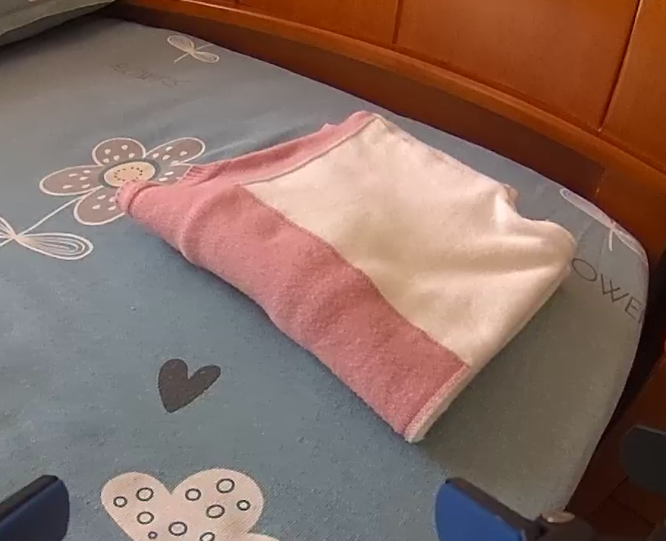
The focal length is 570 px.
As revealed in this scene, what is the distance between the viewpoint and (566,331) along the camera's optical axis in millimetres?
398

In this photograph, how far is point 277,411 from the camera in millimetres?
318

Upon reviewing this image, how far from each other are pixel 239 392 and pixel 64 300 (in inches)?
5.87

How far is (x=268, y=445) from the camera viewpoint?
30.1 cm

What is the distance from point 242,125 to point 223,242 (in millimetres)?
269

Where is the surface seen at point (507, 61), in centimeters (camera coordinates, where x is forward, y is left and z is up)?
(56.0, -19.2, 22.7)

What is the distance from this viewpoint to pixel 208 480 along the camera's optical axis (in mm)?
279

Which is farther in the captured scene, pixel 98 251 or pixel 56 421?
pixel 98 251

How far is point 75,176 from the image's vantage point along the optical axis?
491 mm

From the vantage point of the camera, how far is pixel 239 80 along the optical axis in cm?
69.2

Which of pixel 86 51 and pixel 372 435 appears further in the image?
pixel 86 51

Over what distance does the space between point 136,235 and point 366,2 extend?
41.4cm

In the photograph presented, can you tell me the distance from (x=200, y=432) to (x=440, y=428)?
0.461 feet

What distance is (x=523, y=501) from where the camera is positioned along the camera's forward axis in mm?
293

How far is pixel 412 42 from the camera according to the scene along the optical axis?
621mm

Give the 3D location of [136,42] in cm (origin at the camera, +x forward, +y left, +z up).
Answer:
(79.0, 28.9, 36.4)

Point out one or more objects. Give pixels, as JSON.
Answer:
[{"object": "pink band", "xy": [359, 262]}]

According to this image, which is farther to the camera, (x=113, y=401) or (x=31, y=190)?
(x=31, y=190)
